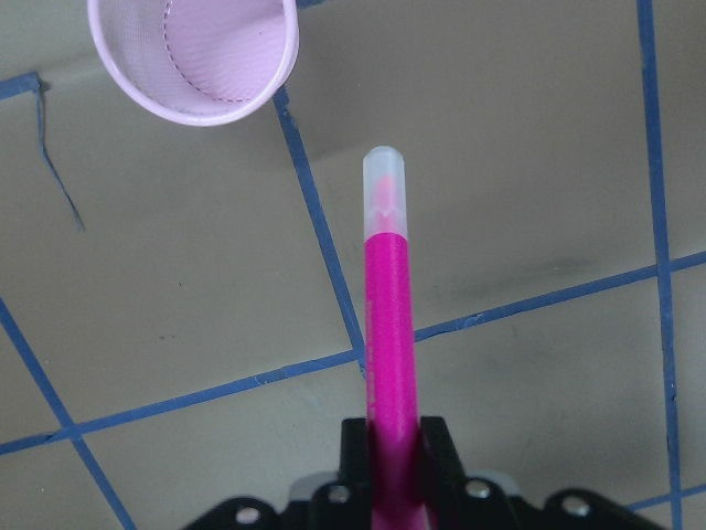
Point (x=207, y=167) has a depth from the camera of 0.34 meters.
Measured from the camera, point (x=632, y=51) is 0.33 meters away.
In camera coordinates, point (x=181, y=192) has a depth of 0.35 meters.
The camera is separated from point (x=159, y=468) by 0.42 meters.
In terms of distance to the camera, between point (x=599, y=440) and point (x=404, y=202) the larger belongs to point (x=599, y=440).
